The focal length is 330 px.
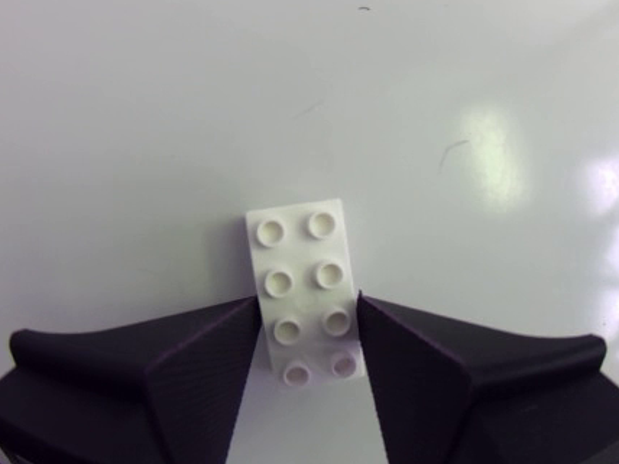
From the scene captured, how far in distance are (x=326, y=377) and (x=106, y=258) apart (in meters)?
0.097

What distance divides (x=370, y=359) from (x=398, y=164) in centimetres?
7.8

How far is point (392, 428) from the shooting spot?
2.67 inches

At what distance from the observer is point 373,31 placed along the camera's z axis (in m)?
0.127

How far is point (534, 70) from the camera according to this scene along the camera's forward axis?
0.453ft

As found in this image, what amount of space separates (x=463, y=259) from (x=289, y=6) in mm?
137

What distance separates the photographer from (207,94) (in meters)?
0.120

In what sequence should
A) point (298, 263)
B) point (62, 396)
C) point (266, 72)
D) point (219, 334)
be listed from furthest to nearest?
1. point (266, 72)
2. point (298, 263)
3. point (219, 334)
4. point (62, 396)

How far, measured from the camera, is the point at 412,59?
12.9cm

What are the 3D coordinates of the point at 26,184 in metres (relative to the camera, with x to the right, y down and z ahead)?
(-0.133, -0.020, 0.110)

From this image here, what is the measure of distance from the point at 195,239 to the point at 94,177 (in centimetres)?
5.3

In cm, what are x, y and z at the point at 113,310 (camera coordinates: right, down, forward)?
(-8.1, 3.3, 11.7)

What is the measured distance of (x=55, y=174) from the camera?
112 millimetres

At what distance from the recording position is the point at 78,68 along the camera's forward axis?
0.368 ft

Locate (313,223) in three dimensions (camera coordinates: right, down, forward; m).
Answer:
(0.001, -0.003, 0.101)

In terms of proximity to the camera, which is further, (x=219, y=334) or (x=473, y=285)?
(x=473, y=285)

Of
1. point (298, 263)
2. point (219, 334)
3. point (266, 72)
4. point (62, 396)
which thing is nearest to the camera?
point (62, 396)

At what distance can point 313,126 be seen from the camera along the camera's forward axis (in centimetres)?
12.4

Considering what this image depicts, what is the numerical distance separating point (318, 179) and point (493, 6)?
15.3 cm

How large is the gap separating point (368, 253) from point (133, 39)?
0.141 metres

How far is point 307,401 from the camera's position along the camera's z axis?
0.126 m

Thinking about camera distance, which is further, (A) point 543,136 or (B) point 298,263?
(A) point 543,136
